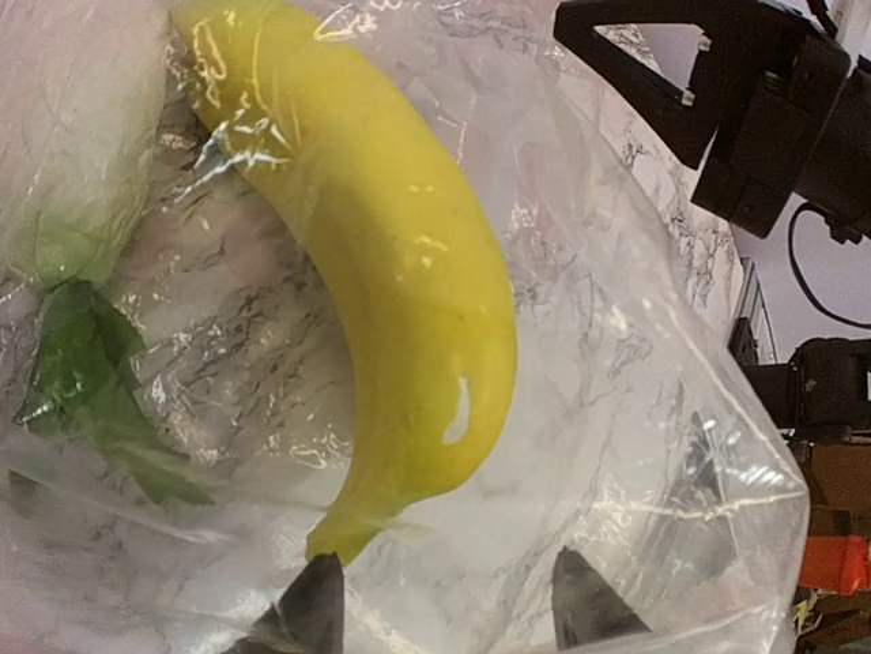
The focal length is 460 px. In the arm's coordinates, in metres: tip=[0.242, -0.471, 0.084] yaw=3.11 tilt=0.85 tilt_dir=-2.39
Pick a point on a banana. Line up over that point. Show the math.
Banana: at (306, 119)
Where the gripper would land: (345, 526)
Offset right in the picture ≈ -0.028 m
Offset up in the picture ≈ 0.112 m
Picture right, in the arm's axes = (cos(yaw), sin(yaw)) = (cos(3.11), sin(3.11)) = (-1.000, 0.032)
Picture up, in the arm's axes = (-sin(yaw), cos(yaw)) = (-0.032, -1.000)
Move = offset right * picture right + offset up * picture up = -0.028 * (-1.000, 0.032) + 0.112 * (-0.032, -1.000) = (0.024, -0.113) m
New position = tip + move = (0.242, -0.471) + (0.024, -0.113) = (0.266, -0.584) m
Length of the move = sqrt(0.024^2 + (-0.113)^2) = 0.116 m
Lined up before moving (within 0.02 m)? 0.116 >= 0.02, so no
